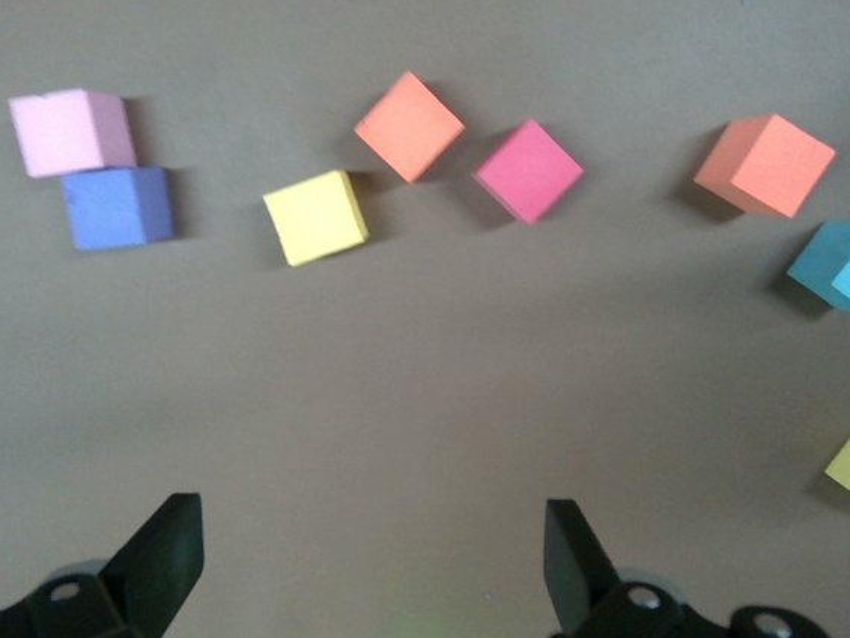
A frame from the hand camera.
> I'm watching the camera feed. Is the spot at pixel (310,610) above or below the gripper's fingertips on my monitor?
Below
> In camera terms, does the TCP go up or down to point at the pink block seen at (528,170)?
Up
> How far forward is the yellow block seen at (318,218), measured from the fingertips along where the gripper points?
12.5 inches
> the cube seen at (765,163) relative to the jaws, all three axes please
Right 11.4 inches, then up 5.9 inches, then forward 12.0 inches
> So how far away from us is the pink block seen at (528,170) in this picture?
18.1 inches
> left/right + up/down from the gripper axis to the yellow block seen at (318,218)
Left 2.6 inches, then up 4.2 inches
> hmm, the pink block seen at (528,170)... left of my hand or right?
Right
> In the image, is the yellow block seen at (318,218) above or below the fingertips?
Above
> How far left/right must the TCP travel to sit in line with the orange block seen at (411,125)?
Right 0.4 inches
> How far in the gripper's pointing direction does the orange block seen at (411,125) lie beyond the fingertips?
12.1 inches
